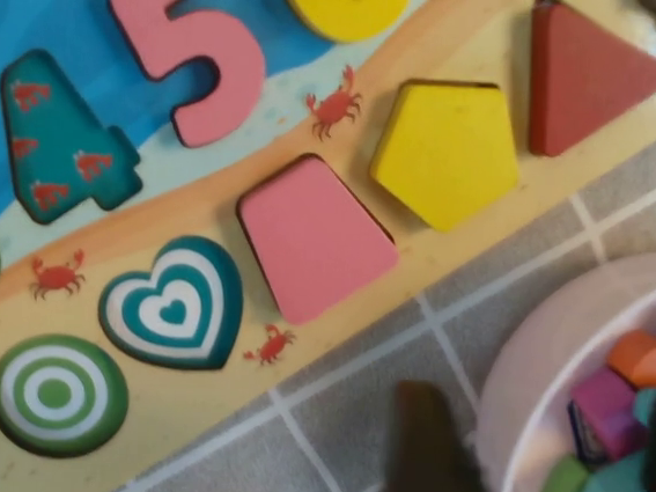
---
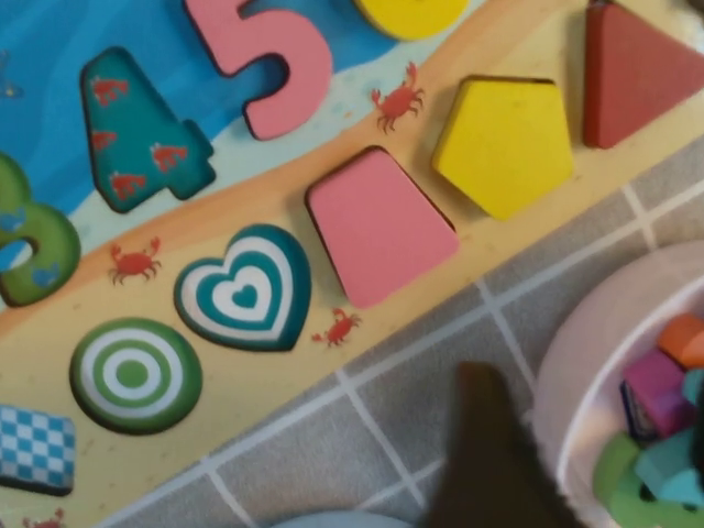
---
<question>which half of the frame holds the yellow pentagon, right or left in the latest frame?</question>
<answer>Right</answer>
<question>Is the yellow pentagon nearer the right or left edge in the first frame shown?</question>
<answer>Right</answer>
